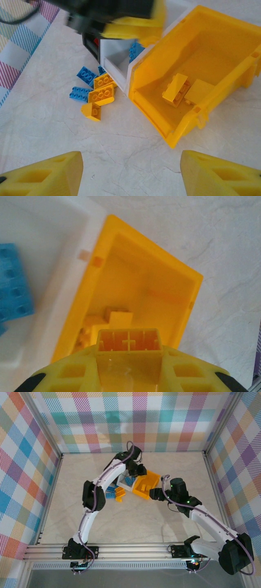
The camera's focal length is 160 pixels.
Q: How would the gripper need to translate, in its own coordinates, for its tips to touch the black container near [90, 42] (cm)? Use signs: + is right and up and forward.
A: (-9.9, 2.0, 35.7)
